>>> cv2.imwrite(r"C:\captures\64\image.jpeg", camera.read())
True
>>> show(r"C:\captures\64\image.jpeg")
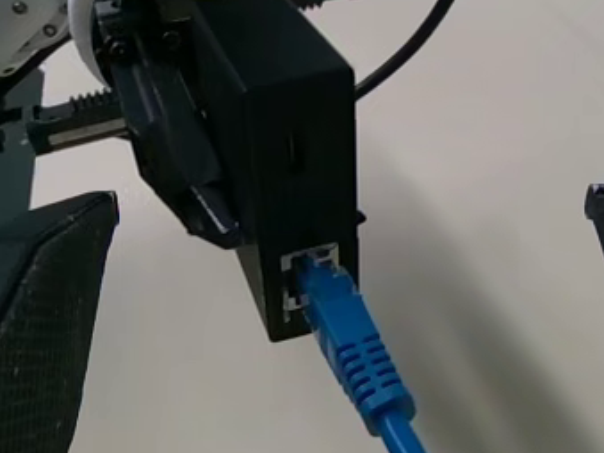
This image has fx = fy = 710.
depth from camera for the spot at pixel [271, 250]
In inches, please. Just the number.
5.8
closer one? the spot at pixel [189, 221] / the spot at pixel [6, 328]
spot at pixel [6, 328]
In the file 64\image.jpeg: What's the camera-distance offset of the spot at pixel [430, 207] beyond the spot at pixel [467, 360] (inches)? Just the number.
2.3
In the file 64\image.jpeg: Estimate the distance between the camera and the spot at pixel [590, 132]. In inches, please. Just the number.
14.7
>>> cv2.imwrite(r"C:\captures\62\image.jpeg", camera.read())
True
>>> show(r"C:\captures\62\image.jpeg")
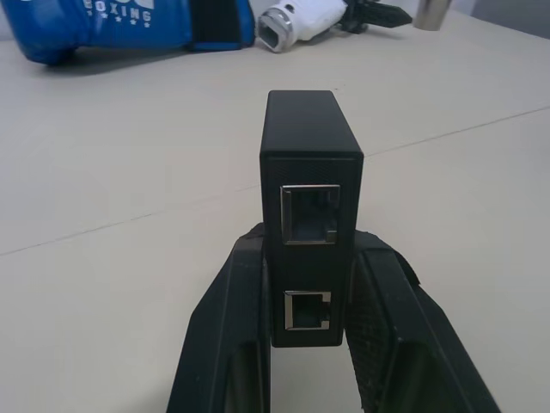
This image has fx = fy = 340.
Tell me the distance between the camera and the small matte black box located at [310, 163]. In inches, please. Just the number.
2.6
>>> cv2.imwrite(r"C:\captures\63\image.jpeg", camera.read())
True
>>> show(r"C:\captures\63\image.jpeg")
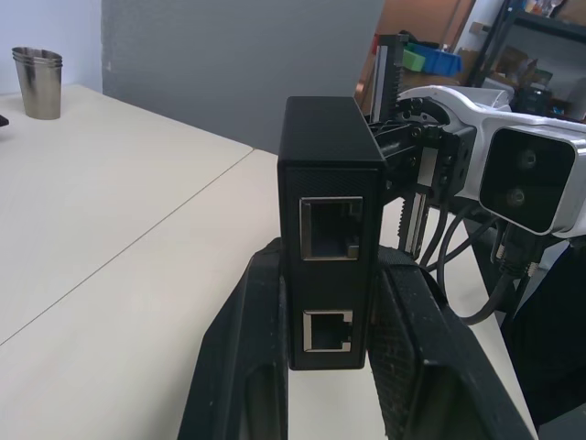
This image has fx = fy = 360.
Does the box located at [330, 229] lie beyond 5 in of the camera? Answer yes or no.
no
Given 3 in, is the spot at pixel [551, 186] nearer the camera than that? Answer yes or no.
no
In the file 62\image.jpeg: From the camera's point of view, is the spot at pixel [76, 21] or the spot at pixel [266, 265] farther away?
spot at pixel [76, 21]
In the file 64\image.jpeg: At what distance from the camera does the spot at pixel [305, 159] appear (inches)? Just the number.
5.4
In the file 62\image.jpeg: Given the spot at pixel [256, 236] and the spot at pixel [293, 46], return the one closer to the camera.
spot at pixel [256, 236]
